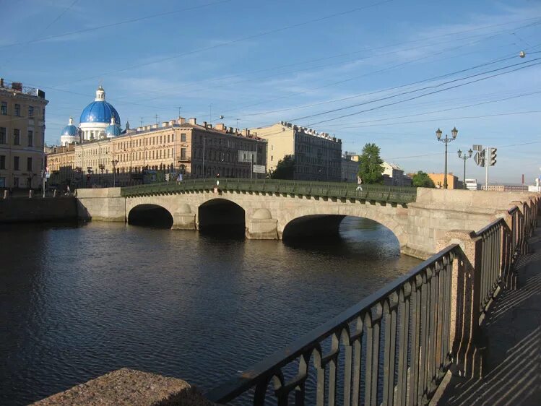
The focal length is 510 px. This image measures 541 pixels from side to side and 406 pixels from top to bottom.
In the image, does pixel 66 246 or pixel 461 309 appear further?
pixel 66 246

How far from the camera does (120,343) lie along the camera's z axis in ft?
47.4

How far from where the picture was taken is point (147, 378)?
2.11 m

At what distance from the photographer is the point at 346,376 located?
3.61m

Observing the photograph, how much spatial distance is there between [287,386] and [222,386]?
557mm

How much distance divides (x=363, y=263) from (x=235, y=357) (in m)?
18.0

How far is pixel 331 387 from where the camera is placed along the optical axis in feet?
10.9

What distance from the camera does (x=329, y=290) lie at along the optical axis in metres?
21.9

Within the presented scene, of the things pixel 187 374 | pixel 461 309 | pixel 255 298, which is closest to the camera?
pixel 461 309

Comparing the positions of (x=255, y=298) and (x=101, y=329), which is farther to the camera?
(x=255, y=298)

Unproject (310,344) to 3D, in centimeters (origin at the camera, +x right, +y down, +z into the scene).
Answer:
(22, 78, 279)

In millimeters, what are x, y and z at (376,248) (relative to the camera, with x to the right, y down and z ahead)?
(7869, 3347, 37900)

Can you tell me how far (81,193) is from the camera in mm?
63548

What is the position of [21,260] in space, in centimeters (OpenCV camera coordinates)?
(-1396, 322, 2867)

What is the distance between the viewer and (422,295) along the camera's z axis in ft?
16.5

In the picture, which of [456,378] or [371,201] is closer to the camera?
[456,378]

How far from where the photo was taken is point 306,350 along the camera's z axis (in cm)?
278

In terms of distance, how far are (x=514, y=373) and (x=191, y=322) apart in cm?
1239

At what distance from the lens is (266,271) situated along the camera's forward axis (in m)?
26.9

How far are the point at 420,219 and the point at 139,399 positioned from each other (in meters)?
30.3

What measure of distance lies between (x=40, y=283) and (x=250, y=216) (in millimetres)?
25105

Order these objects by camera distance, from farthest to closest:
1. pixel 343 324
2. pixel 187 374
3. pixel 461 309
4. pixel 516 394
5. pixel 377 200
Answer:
pixel 377 200, pixel 187 374, pixel 461 309, pixel 516 394, pixel 343 324

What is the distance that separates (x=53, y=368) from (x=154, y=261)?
17.2 metres
